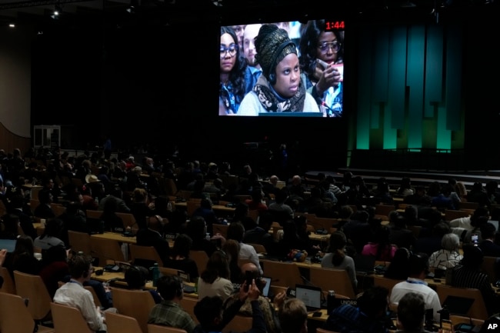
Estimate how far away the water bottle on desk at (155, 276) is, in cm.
730.7
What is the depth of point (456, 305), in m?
6.488
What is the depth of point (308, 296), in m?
6.438
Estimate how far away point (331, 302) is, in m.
6.145
